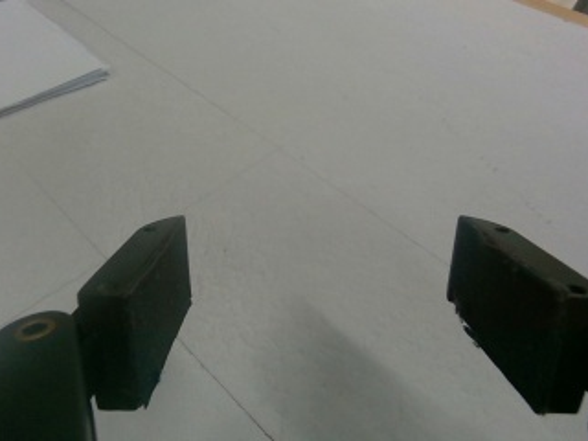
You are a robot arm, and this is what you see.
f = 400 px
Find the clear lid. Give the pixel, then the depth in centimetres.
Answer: Not visible.
For this image, determine the depth of the spot at (x=304, y=248). [centimetres] A rough figure will do. Leave out the unit.
Answer: 16
I want to know how far the pale table cover near (x=355, y=138) is from the camera. [centimetres] A rough figure will do. Leave out the unit.
Answer: 21
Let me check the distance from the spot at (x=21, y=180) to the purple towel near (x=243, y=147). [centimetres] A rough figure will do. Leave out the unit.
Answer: Not in frame.
Estimate, in the real 3D scene, the distance from the spot at (x=236, y=372) to the spot at (x=160, y=33). [centimetres] A rough figure will do. Leave out the unit.
Answer: 21
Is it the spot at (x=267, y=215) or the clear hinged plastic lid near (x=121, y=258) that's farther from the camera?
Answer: Can't see any clear hinged plastic lid.
